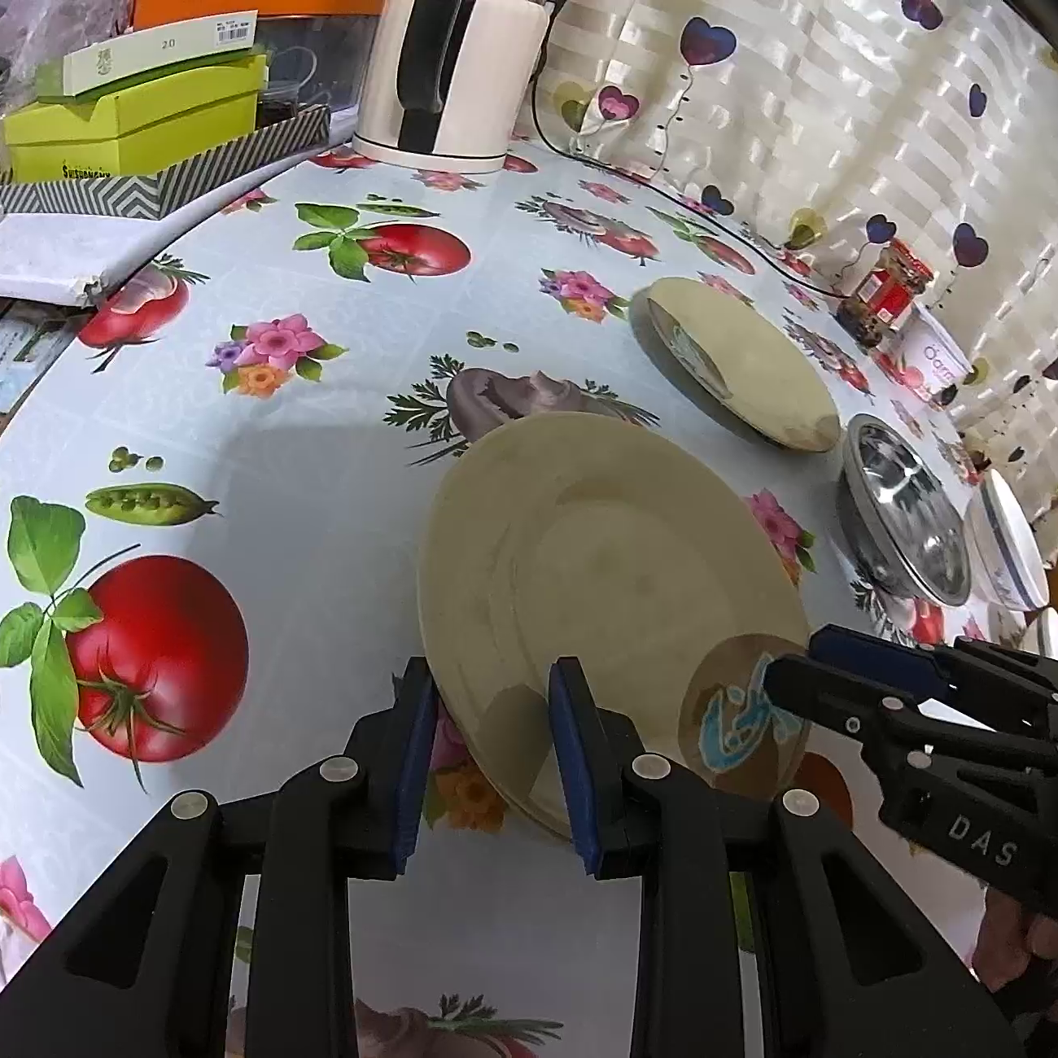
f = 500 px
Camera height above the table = 148 mm
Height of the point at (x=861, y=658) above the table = 41 mm
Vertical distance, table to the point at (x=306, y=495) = 0 mm
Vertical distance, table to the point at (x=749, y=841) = 81 mm
